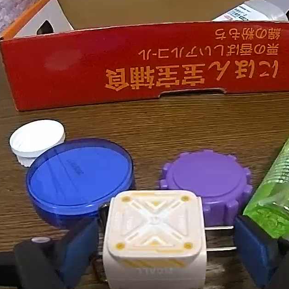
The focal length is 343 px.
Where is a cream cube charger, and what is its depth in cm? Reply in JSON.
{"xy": [153, 241], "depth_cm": 13.0}
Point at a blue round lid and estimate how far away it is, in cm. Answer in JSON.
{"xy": [80, 177], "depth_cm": 19.6}
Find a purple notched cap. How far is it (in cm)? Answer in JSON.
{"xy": [206, 177], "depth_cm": 19.0}
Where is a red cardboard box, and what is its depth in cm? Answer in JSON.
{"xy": [178, 62], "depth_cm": 28.3}
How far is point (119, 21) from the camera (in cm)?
47.6
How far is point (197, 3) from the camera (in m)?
0.472
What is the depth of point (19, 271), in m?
0.080
